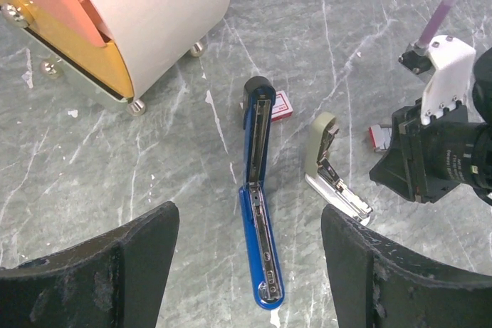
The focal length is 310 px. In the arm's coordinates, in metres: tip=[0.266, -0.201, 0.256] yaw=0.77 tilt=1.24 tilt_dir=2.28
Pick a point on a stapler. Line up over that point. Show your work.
Stapler: at (262, 243)
Going straight down, the gripper lands at: (219, 254)
Error right in the image ~ 0.049 m
Error up in the image ~ 0.013 m
Image right, in the arm's axes = (cos(yaw), sin(yaw)) = (cos(0.77), sin(0.77)) = (0.718, 0.696)
Image up, in the arm's axes = (-sin(yaw), cos(yaw)) = (-0.696, 0.718)
Move = error right * image right + error up * image up = 0.049 * (0.718, 0.696) + 0.013 * (-0.696, 0.718) = (0.026, 0.043) m
Goal = tip + move = (0.266, -0.201) + (0.026, 0.043) = (0.292, -0.158) m
Distance to move = sqrt(0.026**2 + 0.043**2) = 0.050 m
Lined up already (within 0.02 m)? 0.050 >= 0.02, so no
